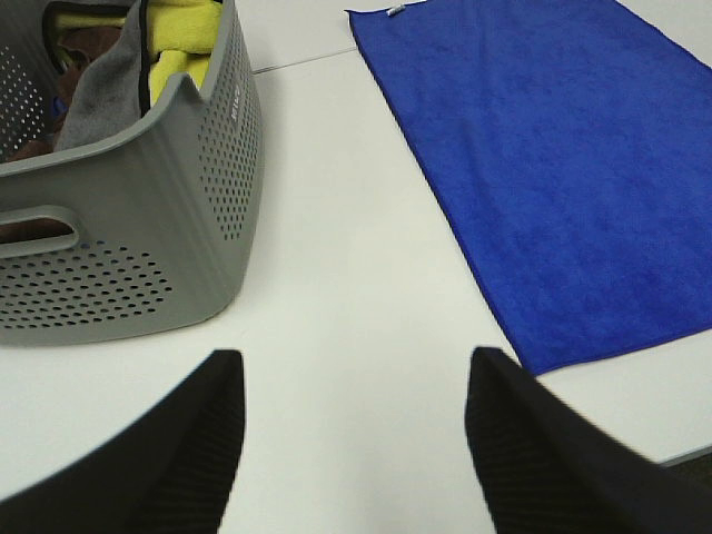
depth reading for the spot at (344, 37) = 728 millimeters
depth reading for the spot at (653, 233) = 453 millimeters
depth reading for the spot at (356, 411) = 390 millimeters
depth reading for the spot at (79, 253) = 365 millimeters
